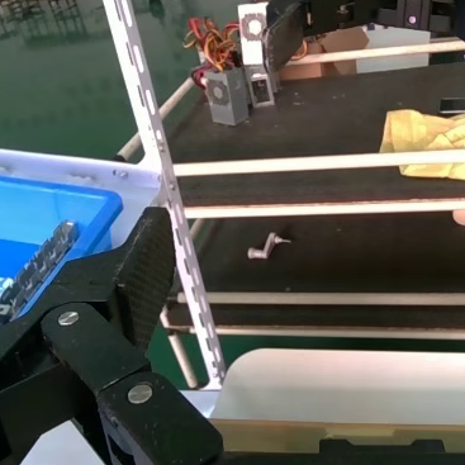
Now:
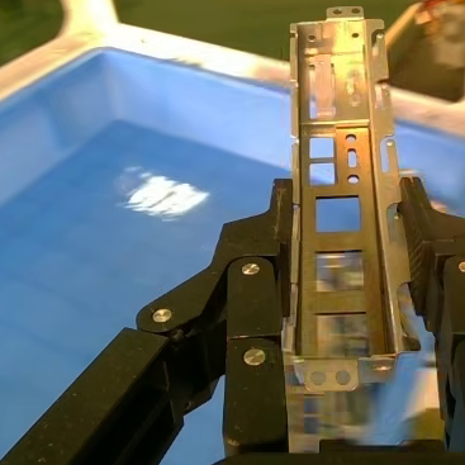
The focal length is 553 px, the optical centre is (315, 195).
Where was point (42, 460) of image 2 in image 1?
on the gripper
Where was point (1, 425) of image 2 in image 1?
out of view
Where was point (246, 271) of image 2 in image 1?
on the gripper
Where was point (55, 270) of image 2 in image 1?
out of view
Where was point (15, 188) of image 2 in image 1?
out of view
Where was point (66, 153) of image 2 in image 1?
out of view
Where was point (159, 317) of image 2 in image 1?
on the gripper
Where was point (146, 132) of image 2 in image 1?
out of view
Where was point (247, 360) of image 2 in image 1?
on the gripper
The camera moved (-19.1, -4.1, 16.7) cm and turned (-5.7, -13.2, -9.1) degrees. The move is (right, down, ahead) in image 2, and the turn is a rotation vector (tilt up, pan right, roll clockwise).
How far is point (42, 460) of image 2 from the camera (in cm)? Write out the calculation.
Same point in image 1: it moves with the camera, so can't triangulate
Estimated depth ≈ 7.5 cm
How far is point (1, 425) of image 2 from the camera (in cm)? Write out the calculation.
Same point in image 1: out of view, so can't triangulate
Estimated depth ≈ 30.7 cm
